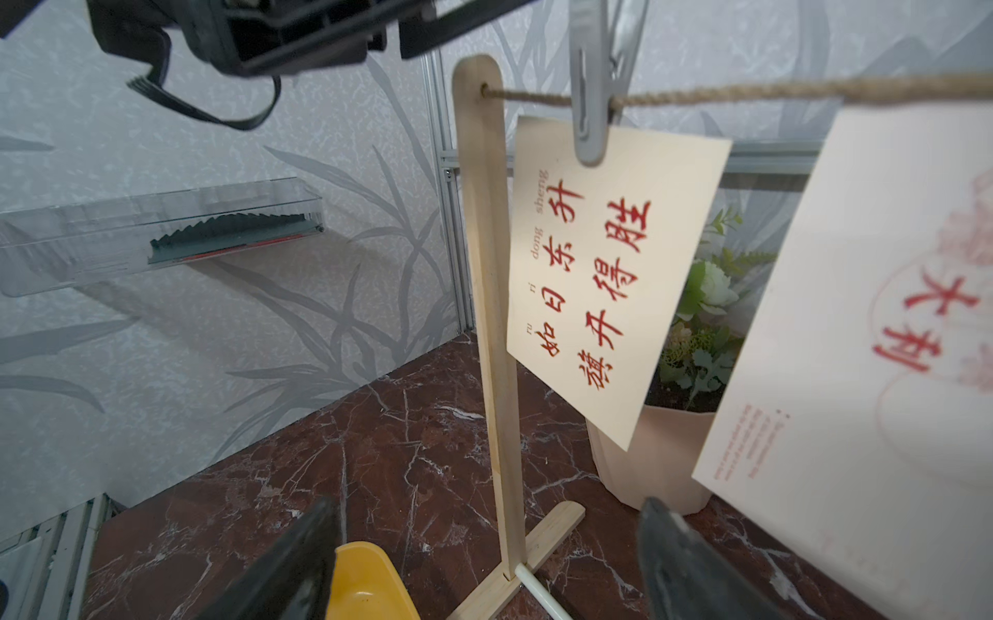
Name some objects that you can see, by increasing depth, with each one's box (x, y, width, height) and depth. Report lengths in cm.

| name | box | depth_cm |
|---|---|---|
| metal clothespin | [569, 0, 79, 166] | 13.0 |
| white greeting card | [507, 117, 224, 332] | 16.1 |
| wooden stand | [449, 55, 136, 565] | 18.7 |
| yellow plastic bowl | [326, 541, 94, 79] | 38.5 |
| potted plant | [588, 209, 189, 305] | 41.8 |
| clear plastic box | [0, 178, 324, 119] | 49.6 |

